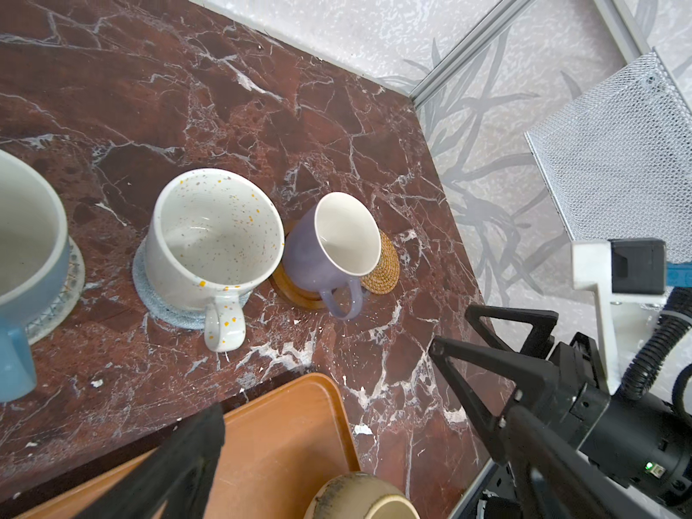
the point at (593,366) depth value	18.6 centimeters
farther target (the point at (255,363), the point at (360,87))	the point at (360,87)
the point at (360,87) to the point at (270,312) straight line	46.9 centimeters
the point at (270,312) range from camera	32.8 centimeters
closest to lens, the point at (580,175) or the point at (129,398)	the point at (129,398)
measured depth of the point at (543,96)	56.4 centimeters
